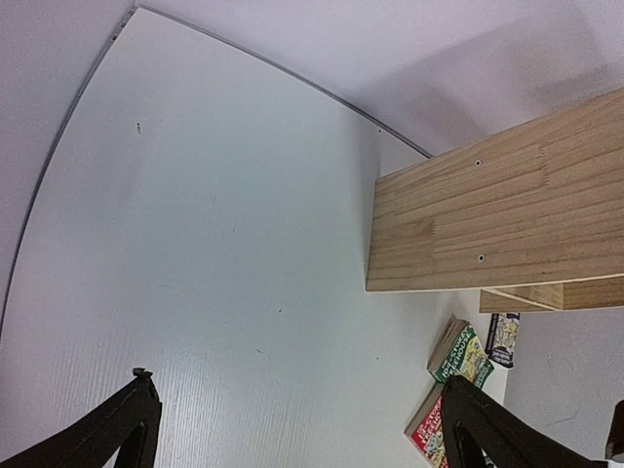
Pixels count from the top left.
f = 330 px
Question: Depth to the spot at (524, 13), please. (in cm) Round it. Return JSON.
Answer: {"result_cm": 32}

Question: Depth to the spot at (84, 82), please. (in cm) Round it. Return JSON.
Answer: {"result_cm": 34}

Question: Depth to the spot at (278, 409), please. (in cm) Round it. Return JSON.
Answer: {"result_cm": 41}

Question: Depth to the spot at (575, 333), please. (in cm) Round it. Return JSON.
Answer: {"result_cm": 67}

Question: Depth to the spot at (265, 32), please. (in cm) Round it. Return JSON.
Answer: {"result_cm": 46}

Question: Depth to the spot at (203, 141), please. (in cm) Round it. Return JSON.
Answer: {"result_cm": 42}

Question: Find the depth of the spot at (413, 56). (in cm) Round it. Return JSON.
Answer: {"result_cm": 46}

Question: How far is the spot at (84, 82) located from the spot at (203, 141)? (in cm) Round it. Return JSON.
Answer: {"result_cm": 19}

